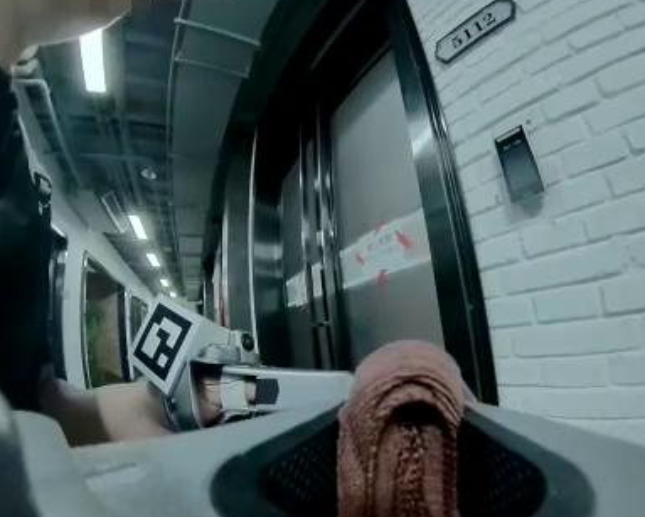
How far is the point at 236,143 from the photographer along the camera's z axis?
2.771 m

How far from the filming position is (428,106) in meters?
0.583

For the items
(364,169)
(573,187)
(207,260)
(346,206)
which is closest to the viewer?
(573,187)

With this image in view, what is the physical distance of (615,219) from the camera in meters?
0.231

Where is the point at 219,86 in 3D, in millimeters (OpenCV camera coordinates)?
(-976, -1477, 2073)

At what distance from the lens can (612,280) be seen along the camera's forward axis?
23.3cm

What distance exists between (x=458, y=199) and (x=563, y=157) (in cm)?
24.2

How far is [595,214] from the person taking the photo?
26.2 centimetres

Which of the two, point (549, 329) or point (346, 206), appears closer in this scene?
point (549, 329)

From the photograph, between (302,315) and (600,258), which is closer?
(600,258)

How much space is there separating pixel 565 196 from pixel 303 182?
1514mm

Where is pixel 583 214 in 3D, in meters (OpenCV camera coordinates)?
(0.431, -0.085, 0.281)

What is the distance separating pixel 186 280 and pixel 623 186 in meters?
7.357

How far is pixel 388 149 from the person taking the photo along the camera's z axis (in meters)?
1.066

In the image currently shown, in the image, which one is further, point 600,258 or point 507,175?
point 507,175

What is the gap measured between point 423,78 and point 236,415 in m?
0.845

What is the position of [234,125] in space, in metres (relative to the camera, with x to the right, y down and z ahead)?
(-1.006, -1.423, 2.704)

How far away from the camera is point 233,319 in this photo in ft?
7.510

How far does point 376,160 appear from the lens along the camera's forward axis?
3.743 feet

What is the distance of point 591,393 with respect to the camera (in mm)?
238

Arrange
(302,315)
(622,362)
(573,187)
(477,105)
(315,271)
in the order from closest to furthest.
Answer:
1. (622,362)
2. (573,187)
3. (477,105)
4. (315,271)
5. (302,315)

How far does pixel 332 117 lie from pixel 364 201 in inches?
31.22

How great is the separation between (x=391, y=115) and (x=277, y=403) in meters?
1.208
